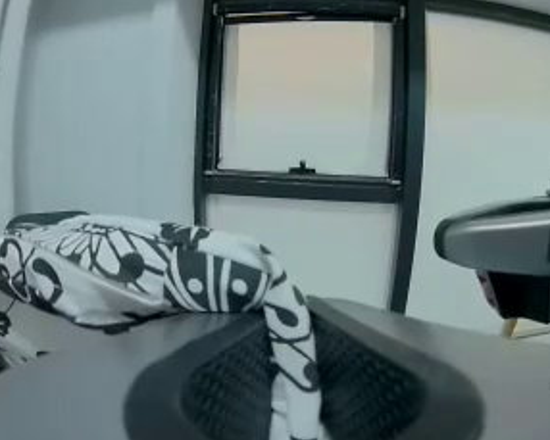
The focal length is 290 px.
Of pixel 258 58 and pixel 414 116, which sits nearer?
pixel 414 116

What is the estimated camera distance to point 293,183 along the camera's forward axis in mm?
1227

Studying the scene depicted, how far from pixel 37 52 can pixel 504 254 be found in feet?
5.334

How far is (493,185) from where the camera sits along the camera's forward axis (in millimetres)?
1131

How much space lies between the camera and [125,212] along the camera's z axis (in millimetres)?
1064

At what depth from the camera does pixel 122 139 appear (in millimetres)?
992

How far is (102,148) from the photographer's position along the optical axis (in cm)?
101.5

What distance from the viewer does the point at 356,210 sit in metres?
1.267

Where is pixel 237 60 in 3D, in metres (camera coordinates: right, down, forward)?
(-0.178, -0.714, 1.172)

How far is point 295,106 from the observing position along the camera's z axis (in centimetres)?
119.9

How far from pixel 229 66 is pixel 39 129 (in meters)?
0.912

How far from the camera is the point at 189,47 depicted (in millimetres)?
992

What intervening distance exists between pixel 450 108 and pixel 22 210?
2028 mm

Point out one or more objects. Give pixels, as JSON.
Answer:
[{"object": "fabric", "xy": [291, 410]}]

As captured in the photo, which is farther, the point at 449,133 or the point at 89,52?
the point at 449,133

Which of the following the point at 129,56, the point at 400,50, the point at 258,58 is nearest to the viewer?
the point at 129,56

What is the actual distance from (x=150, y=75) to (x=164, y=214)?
499 millimetres

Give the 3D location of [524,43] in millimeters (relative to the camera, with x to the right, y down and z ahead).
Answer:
(1192, -771, 928)
